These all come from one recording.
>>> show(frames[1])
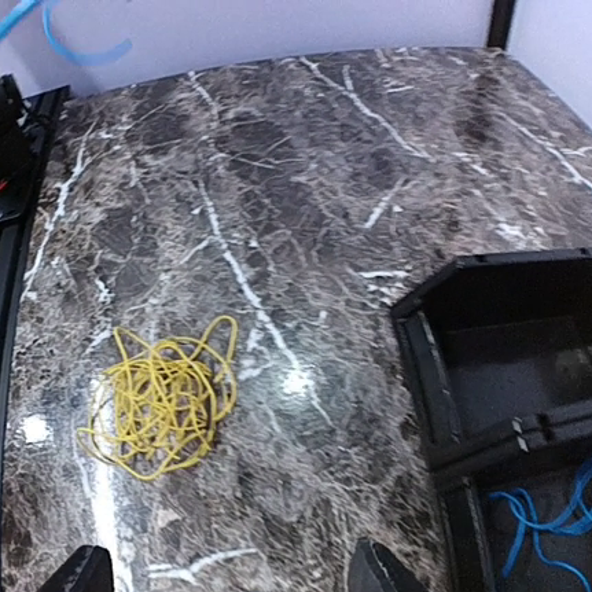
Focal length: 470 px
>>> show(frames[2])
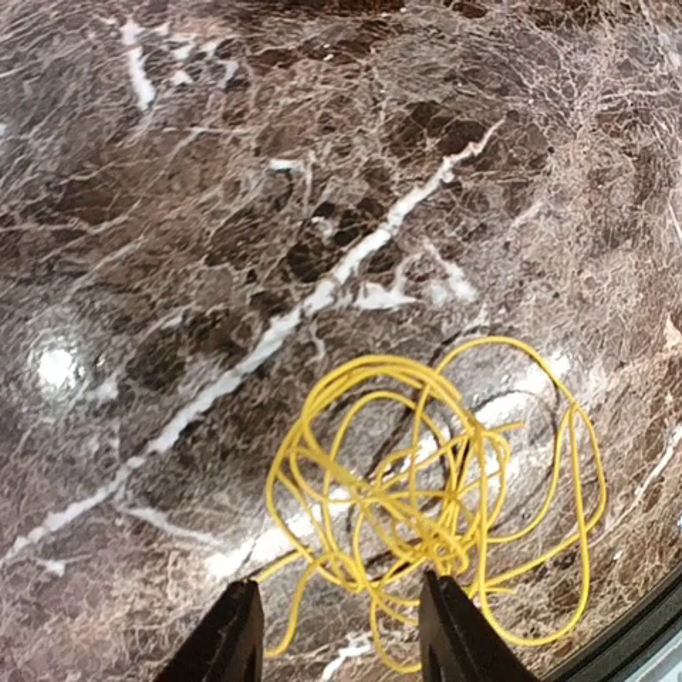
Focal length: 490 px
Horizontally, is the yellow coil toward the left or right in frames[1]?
Left.

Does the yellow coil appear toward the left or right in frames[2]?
Right.

